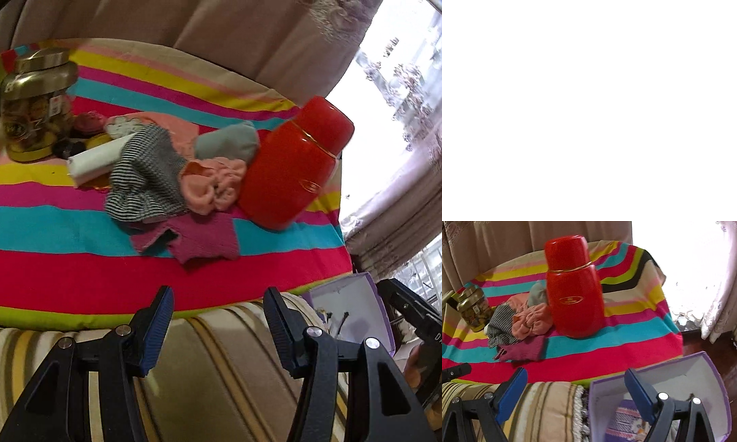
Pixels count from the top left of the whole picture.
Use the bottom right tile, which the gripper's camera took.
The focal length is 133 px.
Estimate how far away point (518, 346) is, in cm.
31.0
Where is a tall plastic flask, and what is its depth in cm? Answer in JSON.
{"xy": [574, 292], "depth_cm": 24.4}
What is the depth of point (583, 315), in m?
0.274
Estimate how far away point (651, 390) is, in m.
0.075
